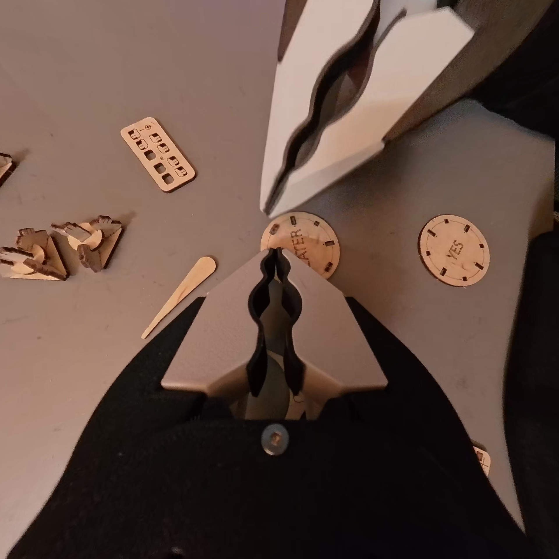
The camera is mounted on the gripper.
### Tell me the distance from the viewpoint to the grey tabletop at [90, 75]. A rough figure will do.
approximately 16 centimeters

### Tell me the distance from the viewpoint to the spot at [366, 267]. A rough figure will do.
approximately 16 centimeters

### Tell me the distance from the viewpoint to the spot at [330, 180]. A rough figure will do.
approximately 11 centimeters

### Tell me the distance from the viewpoint to the spot at [95, 272]. A rough figure will do.
approximately 14 centimeters

### Tell me the distance from the viewpoint to the spot at [519, 129]. A rough figure will do.
approximately 20 centimeters

### Tell me the distance from the viewpoint to the spot at [215, 89]. A rough figure will do.
approximately 17 centimeters

### Find the distance between the spot at [161, 319] and the camera. A rough figure will do.
approximately 14 centimeters

